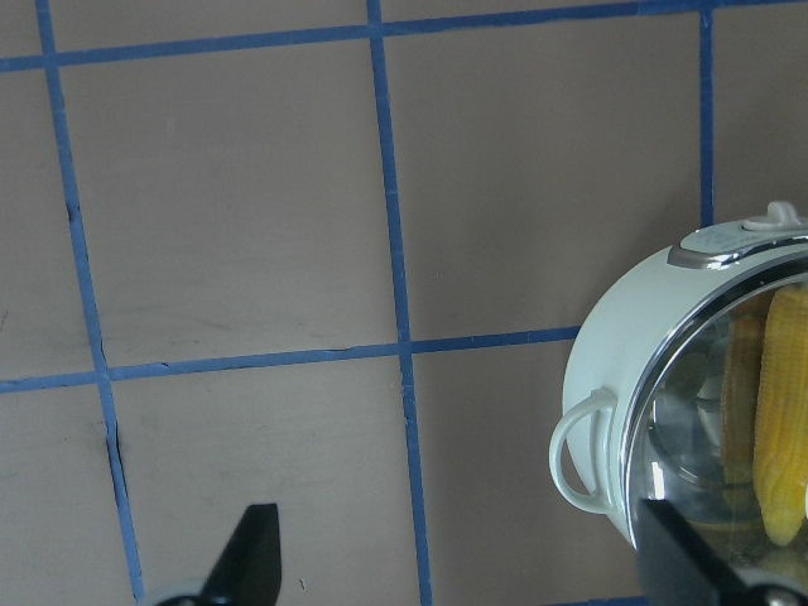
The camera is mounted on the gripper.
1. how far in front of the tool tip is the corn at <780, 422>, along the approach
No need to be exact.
9 inches ahead.
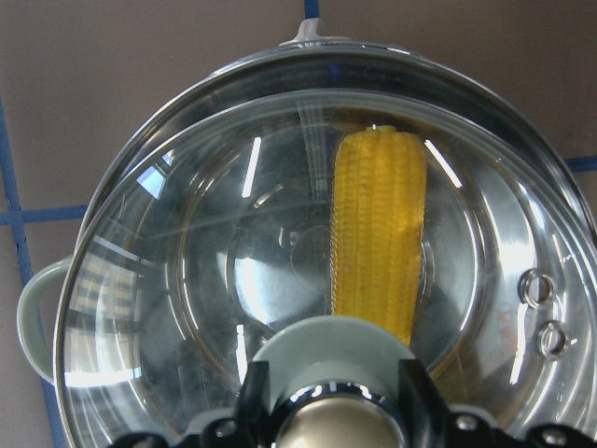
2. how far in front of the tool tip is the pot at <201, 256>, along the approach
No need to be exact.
4 inches ahead.
